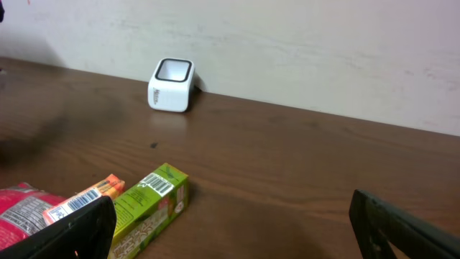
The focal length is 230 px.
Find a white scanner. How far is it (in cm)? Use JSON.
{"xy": [171, 80], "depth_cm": 48.6}
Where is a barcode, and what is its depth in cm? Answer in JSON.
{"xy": [79, 200], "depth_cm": 22.2}
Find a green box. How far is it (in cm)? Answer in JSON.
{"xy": [151, 204], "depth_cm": 22.1}
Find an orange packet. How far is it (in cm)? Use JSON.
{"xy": [109, 187], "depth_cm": 24.1}
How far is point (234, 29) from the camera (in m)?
0.521
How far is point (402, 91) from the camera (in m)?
0.506
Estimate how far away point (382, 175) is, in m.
0.385
